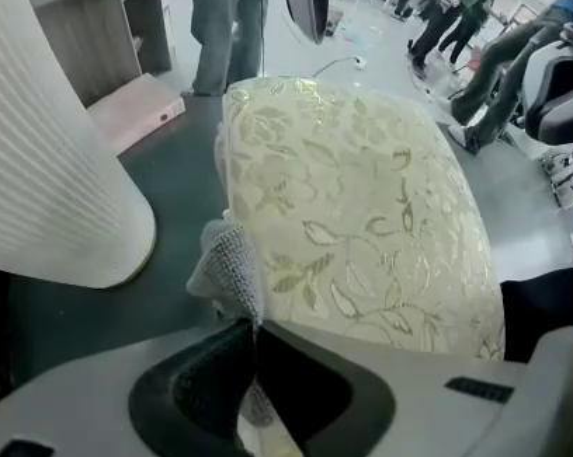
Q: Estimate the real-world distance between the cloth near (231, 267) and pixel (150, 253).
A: 18.2 inches.
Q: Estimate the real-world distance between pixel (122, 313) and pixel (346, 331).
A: 21.0 inches.
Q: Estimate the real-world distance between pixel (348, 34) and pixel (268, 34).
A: 39.8 inches.
